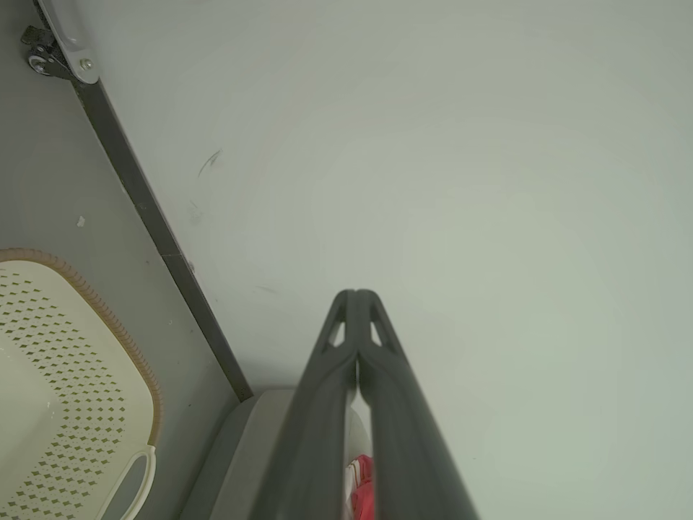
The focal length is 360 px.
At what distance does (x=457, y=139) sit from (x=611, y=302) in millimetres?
404

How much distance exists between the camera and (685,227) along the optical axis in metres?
0.503

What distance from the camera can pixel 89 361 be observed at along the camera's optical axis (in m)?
0.421

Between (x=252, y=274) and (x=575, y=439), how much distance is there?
800 millimetres

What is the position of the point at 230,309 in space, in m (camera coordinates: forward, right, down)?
(0.730, -0.233, 0.101)

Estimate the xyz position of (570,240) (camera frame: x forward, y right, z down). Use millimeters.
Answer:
(546, 356, -31)

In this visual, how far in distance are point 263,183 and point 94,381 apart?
34.8 centimetres

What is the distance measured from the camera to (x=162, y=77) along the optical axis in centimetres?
50.1

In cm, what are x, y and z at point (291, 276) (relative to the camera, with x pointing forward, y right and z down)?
(66.5, -10.1, 3.1)

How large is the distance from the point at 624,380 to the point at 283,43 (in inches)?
33.42

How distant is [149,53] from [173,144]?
128 millimetres

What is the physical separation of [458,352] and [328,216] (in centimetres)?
38.2

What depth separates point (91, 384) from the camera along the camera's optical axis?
441 millimetres

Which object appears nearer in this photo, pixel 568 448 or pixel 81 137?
pixel 81 137

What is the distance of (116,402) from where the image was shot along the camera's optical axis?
1.459ft

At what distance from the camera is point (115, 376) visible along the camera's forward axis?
0.432 m

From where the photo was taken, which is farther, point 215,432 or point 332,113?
point 215,432

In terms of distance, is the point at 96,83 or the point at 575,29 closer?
the point at 575,29

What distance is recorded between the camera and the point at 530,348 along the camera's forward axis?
2.209 feet

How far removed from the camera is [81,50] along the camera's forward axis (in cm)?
45.9

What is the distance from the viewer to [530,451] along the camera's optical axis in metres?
0.829

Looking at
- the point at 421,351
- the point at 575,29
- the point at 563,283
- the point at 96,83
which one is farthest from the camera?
the point at 421,351

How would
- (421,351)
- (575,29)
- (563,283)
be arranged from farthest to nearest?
1. (421,351)
2. (563,283)
3. (575,29)
